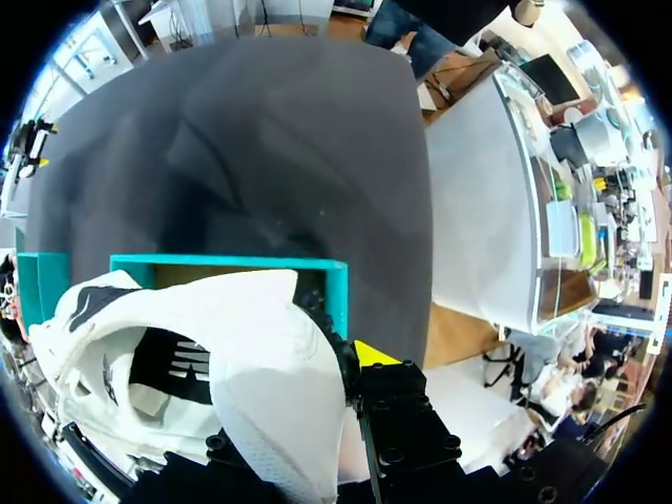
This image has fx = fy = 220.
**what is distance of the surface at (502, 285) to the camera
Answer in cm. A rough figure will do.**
67 cm

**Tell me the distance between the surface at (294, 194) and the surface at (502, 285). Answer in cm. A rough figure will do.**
80 cm

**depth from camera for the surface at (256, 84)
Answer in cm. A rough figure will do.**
38 cm

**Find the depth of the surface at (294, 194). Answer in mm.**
406 mm

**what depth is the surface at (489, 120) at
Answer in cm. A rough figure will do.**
63 cm

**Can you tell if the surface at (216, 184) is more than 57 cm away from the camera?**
No

